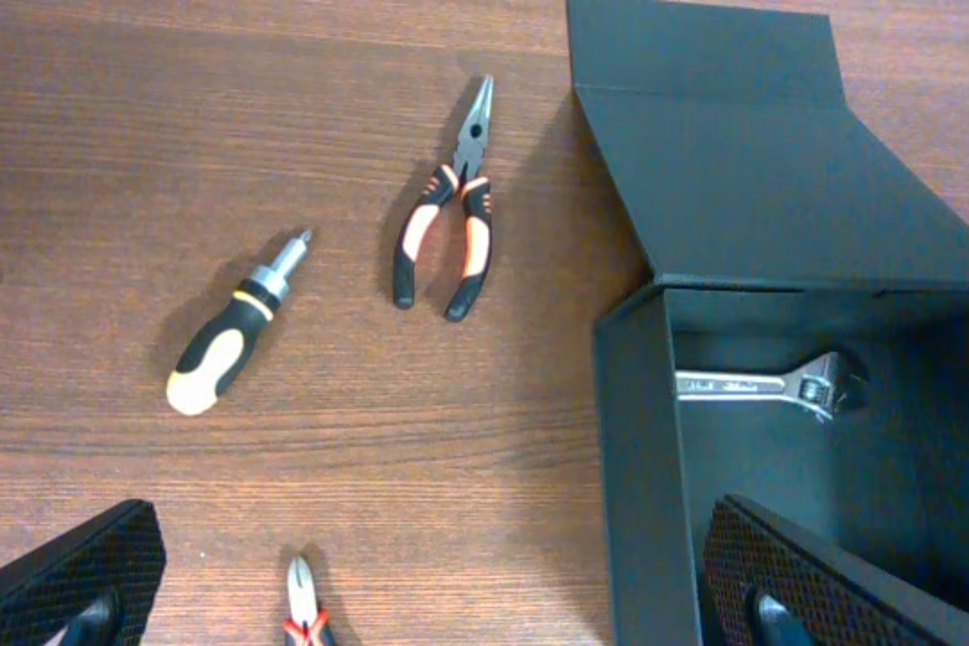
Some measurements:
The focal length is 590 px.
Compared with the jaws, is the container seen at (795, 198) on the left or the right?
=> right
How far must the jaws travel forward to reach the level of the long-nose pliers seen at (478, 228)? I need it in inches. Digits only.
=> 10.1
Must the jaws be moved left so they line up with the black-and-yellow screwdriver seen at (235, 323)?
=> yes
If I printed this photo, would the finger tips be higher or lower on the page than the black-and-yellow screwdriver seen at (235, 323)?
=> lower
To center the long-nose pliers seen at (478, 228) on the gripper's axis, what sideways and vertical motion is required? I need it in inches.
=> right by 1.0 / down by 1.1
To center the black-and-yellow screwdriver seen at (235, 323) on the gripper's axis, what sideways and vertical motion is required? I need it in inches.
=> left by 4.0 / down by 2.3
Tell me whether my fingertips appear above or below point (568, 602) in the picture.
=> above
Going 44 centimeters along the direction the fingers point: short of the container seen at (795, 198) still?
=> no
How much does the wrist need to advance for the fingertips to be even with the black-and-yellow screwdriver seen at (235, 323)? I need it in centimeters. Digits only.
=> 19.7
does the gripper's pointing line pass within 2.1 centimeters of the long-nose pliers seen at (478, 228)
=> no
